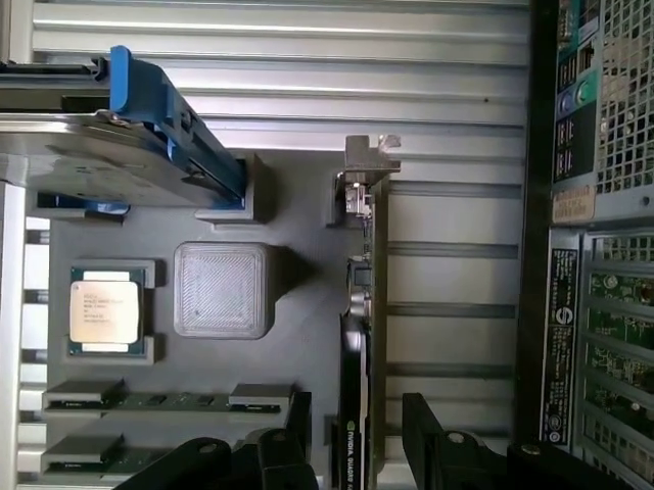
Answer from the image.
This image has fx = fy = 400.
Between the square processor near column 106, row 312 and the gpu near column 367, row 306, the one that lies farther from the camera is the square processor.
The actual distance between the gpu near column 367, row 306 and the grey parts tray near column 308, row 306 is close to 76 mm.
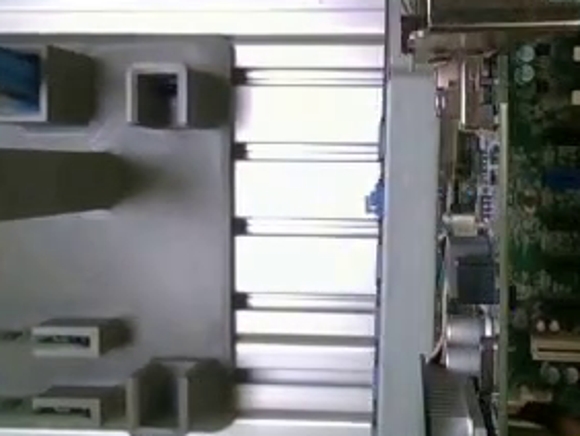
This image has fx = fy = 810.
Between point column 81, row 151 and point column 420, row 184, the one that lies farther from the camera is point column 81, row 151.
The actual distance between point column 81, row 151 and point column 153, row 414 is close to 141 mm.
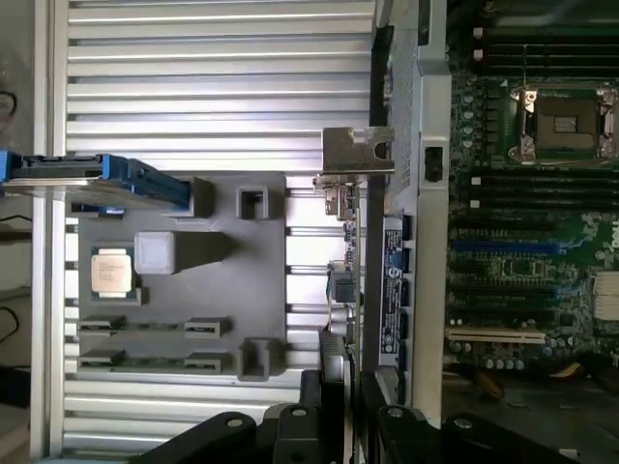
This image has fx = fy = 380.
The actual distance between point column 546, row 294 and point column 301, row 228 is close to 239 mm.
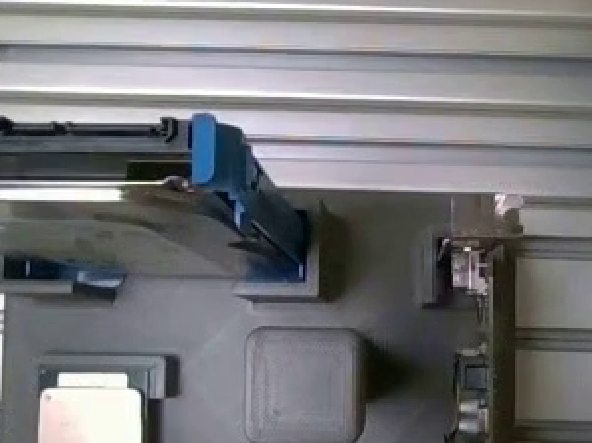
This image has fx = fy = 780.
The actual distance between the gpu near column 476, row 430 and the hard drive near column 72, row 198 is close to 143 mm.
